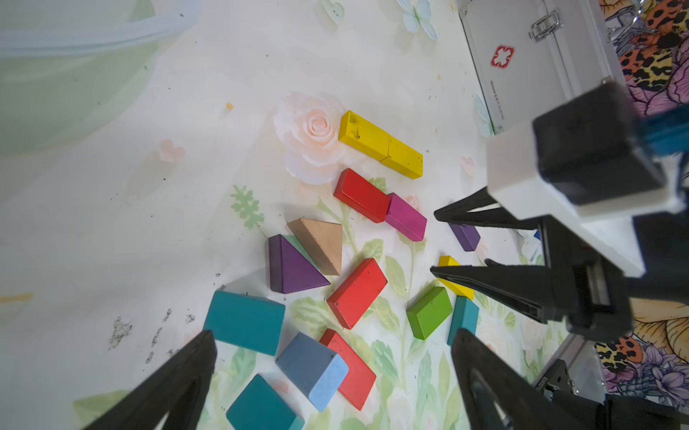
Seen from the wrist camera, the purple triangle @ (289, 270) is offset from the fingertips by 4 cm left.
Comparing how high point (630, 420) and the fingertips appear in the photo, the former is lower.
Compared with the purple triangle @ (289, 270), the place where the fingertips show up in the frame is lower.
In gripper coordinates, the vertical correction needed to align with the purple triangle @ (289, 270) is 3 cm down.
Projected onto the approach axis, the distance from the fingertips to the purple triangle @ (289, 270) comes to 8 cm.
